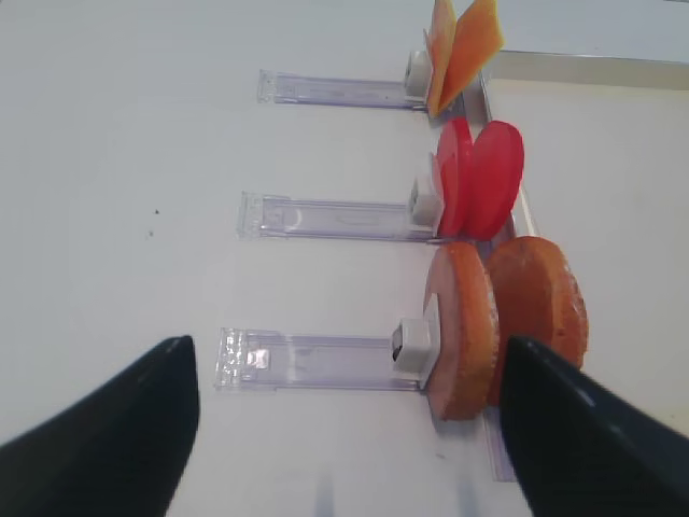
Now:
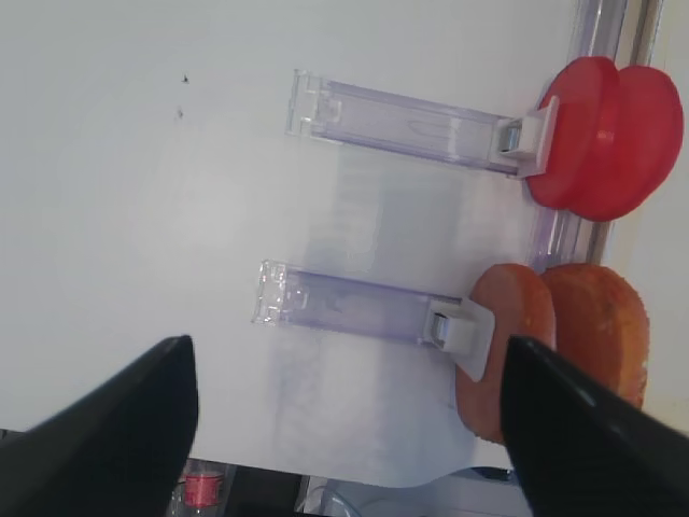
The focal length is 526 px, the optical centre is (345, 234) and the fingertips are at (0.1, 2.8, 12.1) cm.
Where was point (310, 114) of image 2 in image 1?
[258, 220]
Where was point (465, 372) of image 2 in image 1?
[432, 373]
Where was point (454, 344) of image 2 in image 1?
[412, 342]
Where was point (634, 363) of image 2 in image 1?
[558, 269]
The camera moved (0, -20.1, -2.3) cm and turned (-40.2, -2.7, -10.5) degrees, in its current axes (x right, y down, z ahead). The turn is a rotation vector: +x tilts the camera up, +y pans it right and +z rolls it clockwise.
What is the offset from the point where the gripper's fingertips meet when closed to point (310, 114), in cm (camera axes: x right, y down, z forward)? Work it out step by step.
Match in image 1: (258, 220)
Lens distortion: small
Corrected for the turn = (258, 220) rotated by (40.2, 2.7, 10.5) degrees = (307, -253)
Shift in y = -253 - 114 = -367 px
Pixels from centre = -253 - 234 = -487 px
Depth = (focal length * move down - pixels from centre * move ahead) / shift = (526 * (-20.1) - (-487) * (-2.3)) / (-367) = (-10572.6 - 1120.1) / (-367) = -11692.7 / (-367) = 31.9 cm
Right of the camera = (x - centre x) * depth / focal length = (310 - 345) * 31.9 / 526 = -2.1 cm
Down from the camera = (y - centre y) * depth / focal length = (114 - 234) * 31.9 / 526 = -7.3 cm
Offset = (right, down, depth) - fingertips = (-2.1, -7.3, 31.9) - (0.1, 2.8, 12.1) = (-2.2, -10.1, 19.8) cm
Would the fingertips close on that exact spot? no
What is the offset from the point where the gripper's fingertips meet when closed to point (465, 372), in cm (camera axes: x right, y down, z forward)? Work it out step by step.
Match in image 1: (432, 373)
Lens distortion: small
Corrected for the turn = (432, 373) rotated by (40.2, 2.7, 10.5) degrees = (472, 4)
Shift in y = 4 - 372 = -368 px
Pixels from centre = 4 - 234 = -230 px
Depth = (focal length * move down - pixels from centre * move ahead) / shift = (526 * (-20.1) - (-230) * (-2.3)) / (-368) = (-10572.6 - 529) / (-368) = -11101.6 / (-368) = 30.2 cm
Right of the camera = (x - centre x) * depth / focal length = (465 - 345) * 30.2 / 526 = 6.9 cm
Down from the camera = (y - centre y) * depth / focal length = (372 - 234) * 30.2 / 526 = 7.9 cm
Offset = (right, down, depth) - fingertips = (6.9, 7.9, 30.2) - (0.1, 2.8, 12.1) = (6.8, 5.1, 18.1) cm
Would the fingertips close on that exact spot? no
